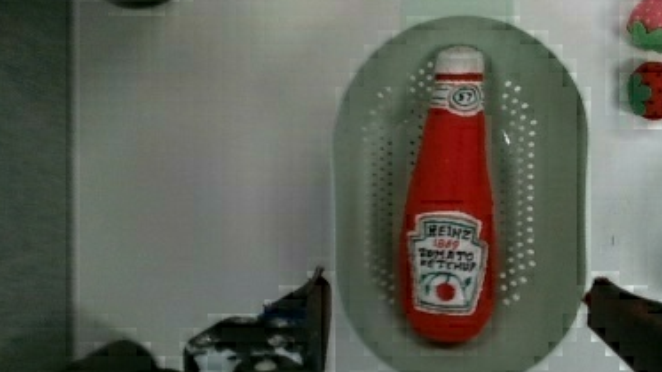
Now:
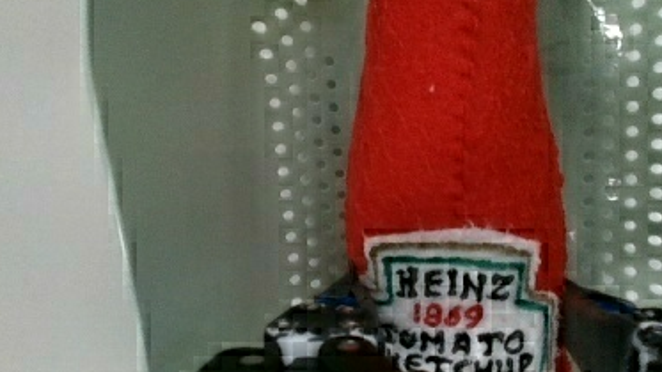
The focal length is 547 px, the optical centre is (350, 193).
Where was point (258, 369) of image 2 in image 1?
on the gripper
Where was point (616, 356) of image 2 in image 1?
on the gripper
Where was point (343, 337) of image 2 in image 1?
on the gripper
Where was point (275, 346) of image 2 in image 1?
on the gripper
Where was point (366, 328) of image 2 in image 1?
on the gripper
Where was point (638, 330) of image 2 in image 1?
on the gripper
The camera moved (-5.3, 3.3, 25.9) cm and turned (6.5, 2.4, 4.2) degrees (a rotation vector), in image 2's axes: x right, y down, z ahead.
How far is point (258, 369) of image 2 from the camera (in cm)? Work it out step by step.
Same point in image 1: it moves with the camera, so can't triangulate
Depth ≈ 10.1 cm
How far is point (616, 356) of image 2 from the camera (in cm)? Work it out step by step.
Same point in image 1: it moves with the camera, so can't triangulate
Depth ≈ 12.6 cm
